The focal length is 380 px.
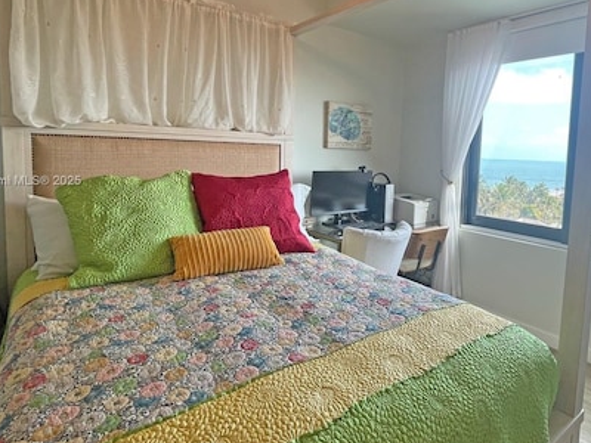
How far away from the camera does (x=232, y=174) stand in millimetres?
2708

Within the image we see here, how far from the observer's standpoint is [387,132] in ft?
11.9

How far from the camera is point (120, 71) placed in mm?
2327

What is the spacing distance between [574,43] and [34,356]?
128 inches

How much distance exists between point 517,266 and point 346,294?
187 cm

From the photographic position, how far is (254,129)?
2773 millimetres

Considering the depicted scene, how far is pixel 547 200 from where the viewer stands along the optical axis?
8.60 ft

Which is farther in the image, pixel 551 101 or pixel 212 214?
pixel 551 101

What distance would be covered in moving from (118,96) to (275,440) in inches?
84.2

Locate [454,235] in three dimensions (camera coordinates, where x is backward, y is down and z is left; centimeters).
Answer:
(-315, 12, -139)

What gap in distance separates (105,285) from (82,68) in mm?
1231

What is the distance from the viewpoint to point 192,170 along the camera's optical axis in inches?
101

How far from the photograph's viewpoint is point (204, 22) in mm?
2481

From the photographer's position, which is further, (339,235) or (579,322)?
(339,235)

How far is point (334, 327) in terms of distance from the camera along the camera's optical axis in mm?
1343

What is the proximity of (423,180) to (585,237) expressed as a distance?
93.3 inches

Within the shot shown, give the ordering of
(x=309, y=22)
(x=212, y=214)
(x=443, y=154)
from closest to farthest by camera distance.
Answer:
(x=212, y=214), (x=309, y=22), (x=443, y=154)

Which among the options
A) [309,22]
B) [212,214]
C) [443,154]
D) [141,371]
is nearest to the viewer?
[141,371]

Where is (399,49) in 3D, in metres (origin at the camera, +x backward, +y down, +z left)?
(-3.52, -1.72, -1.04)

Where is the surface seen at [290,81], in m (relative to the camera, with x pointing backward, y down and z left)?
(-2.79, -1.04, 0.02)

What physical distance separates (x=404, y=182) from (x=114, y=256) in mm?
2708

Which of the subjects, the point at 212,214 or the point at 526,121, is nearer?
the point at 212,214

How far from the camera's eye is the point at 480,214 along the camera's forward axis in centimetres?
314
